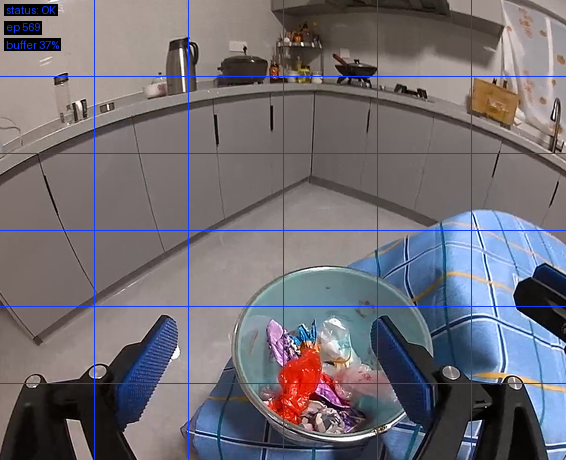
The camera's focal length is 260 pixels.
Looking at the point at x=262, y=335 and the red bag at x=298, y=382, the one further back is the point at x=262, y=335.
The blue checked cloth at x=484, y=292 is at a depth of 10.7 inches.
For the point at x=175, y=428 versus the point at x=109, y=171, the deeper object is the point at x=109, y=171.
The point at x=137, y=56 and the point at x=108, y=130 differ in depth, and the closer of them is the point at x=108, y=130.
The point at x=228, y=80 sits 56.9 inches from the camera.
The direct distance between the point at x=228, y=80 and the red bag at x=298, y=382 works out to 66.2 inches.
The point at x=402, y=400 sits 2.8 inches from the camera.
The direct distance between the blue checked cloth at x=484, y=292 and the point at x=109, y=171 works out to 44.2 inches.
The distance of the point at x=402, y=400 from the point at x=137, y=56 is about 68.4 inches.
